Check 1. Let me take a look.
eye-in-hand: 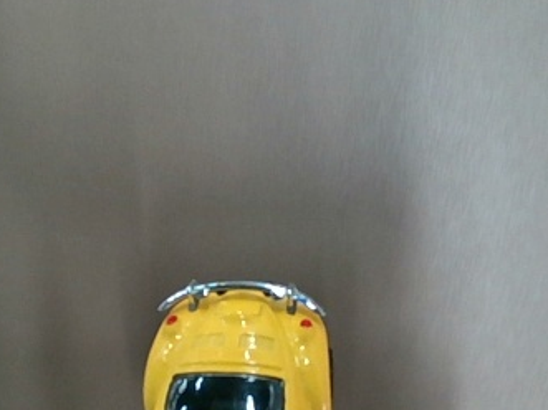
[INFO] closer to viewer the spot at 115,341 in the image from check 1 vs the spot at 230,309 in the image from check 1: the spot at 230,309 in the image from check 1
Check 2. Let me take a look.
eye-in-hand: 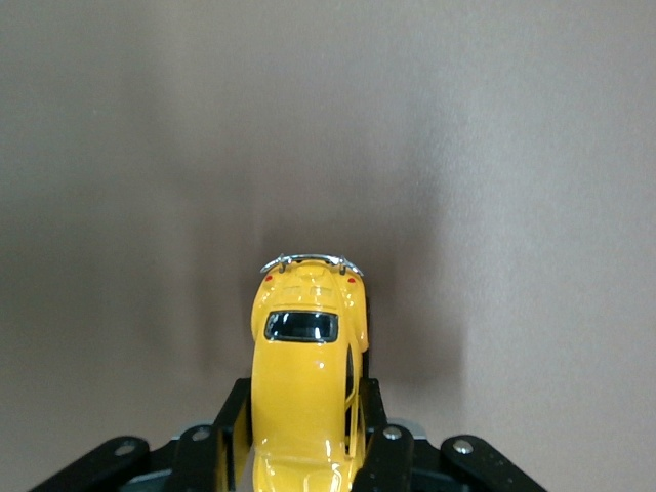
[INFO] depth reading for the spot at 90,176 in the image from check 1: 182 mm
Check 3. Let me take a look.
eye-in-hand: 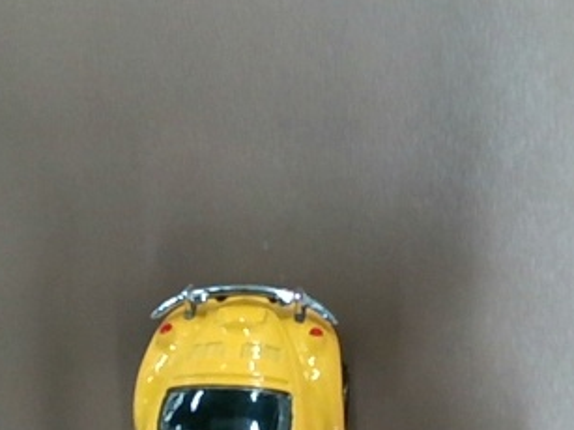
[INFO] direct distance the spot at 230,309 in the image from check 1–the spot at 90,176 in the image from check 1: 67 mm
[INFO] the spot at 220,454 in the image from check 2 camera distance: 110 mm
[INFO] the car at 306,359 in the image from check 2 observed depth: 129 mm
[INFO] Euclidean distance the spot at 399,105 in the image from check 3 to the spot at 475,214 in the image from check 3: 29 mm
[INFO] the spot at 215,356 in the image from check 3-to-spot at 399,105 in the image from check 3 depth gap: 27 mm
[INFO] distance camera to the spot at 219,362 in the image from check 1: 132 mm
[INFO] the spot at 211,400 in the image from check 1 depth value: 129 mm
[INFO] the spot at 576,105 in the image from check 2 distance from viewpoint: 146 mm
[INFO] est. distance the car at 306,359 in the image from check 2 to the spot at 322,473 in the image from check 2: 37 mm
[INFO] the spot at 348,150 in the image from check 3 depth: 162 mm
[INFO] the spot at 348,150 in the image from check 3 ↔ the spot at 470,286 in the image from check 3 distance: 40 mm
